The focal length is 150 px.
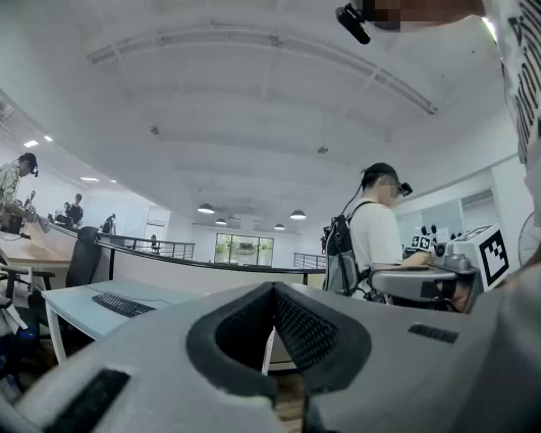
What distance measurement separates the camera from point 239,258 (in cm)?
666.0

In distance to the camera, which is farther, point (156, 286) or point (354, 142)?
point (354, 142)

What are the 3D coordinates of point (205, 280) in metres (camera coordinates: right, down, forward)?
(-0.544, 0.544, 1.185)

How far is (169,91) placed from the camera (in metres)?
1.97

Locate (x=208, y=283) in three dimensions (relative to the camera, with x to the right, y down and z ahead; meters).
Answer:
(-0.518, 0.569, 1.185)

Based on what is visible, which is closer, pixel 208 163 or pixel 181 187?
pixel 208 163

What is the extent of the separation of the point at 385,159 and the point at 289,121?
7.793ft

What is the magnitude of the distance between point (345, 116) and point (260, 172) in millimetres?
3059

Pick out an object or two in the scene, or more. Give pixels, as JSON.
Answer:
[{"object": "desk", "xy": [88, 317]}]

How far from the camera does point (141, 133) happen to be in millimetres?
2663

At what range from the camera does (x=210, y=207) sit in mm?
4697

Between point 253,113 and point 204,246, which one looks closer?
point 253,113

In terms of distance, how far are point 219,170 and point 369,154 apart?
4.44 metres

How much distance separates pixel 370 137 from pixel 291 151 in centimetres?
191.9

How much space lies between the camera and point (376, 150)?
124.60 inches

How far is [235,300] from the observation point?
82mm

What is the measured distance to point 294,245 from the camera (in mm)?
7113

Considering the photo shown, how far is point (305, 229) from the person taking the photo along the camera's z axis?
7125 mm
